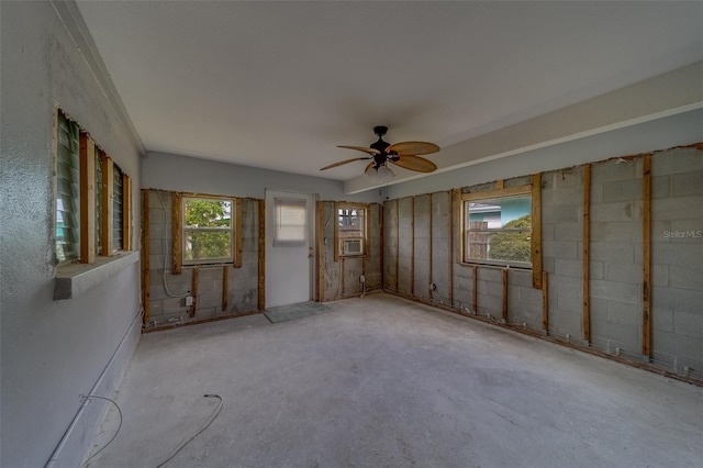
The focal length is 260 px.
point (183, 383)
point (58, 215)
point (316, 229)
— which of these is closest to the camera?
point (58, 215)

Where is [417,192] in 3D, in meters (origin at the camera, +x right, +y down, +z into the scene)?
(1.34, -0.83, 5.24)

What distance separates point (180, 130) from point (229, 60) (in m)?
1.63

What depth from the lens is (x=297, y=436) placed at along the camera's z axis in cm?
175

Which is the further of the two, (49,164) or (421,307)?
(421,307)

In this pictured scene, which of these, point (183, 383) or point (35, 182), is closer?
point (35, 182)

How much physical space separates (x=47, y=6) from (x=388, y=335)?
12.7ft

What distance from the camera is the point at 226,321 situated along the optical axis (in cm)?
409

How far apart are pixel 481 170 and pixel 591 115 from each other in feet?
6.02

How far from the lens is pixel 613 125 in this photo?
7.14ft

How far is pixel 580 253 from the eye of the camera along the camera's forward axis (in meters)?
3.06

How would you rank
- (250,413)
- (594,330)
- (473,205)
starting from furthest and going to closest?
1. (473,205)
2. (594,330)
3. (250,413)

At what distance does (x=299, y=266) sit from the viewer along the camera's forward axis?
5125mm

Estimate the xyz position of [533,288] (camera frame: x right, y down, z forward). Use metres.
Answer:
(2.44, 0.73, 3.49)

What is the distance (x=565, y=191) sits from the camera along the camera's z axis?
125 inches

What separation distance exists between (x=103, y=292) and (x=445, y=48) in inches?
119

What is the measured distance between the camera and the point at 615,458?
1.57 metres

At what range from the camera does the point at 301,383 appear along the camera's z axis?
2.37 m

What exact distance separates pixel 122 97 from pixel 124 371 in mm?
2556

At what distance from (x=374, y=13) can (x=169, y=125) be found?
2.58m

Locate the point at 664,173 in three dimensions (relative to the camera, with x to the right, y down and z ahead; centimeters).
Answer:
(299, -58, 249)

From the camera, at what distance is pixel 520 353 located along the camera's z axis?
2.96 meters

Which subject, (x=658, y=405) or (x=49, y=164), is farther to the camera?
(x=658, y=405)
